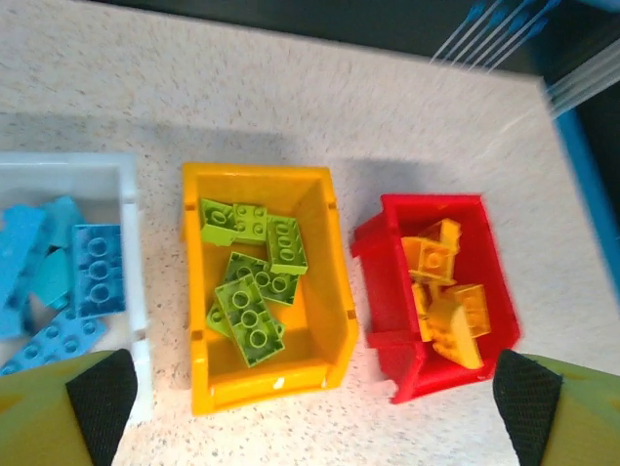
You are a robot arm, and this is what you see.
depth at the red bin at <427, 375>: 13.0 in
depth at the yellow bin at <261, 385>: 11.2 in
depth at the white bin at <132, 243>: 9.6 in
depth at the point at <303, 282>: 13.9 in
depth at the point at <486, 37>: 20.1 in
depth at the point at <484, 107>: 21.7 in
